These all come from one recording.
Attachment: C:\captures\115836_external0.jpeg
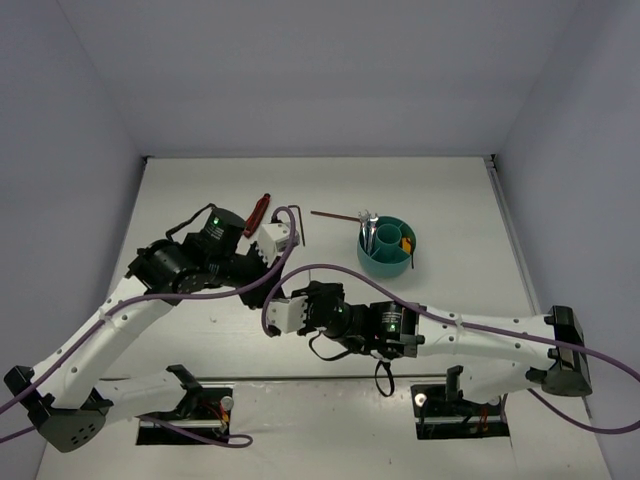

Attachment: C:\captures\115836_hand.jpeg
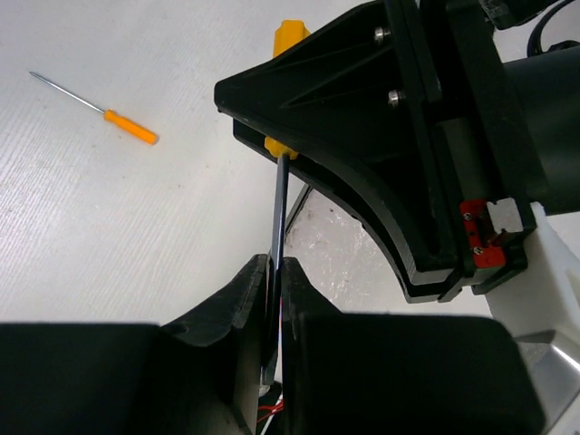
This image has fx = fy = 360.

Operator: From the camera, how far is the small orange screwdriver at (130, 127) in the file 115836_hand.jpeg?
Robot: 342 mm
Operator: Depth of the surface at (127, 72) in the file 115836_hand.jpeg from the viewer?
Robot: 343 mm
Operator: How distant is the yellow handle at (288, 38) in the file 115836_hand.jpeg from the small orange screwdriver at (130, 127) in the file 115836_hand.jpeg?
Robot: 246 mm
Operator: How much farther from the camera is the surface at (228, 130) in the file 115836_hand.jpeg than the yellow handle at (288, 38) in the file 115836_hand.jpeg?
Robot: 229 mm
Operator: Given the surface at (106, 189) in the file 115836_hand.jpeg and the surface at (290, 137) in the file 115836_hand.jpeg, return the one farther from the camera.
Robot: the surface at (106, 189) in the file 115836_hand.jpeg
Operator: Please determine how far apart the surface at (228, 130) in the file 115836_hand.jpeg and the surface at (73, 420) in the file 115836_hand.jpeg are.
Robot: 371 mm
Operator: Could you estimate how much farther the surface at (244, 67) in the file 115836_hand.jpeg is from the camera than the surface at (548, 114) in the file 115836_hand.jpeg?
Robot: 275 mm
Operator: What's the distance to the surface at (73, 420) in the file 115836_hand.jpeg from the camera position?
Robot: 29 mm
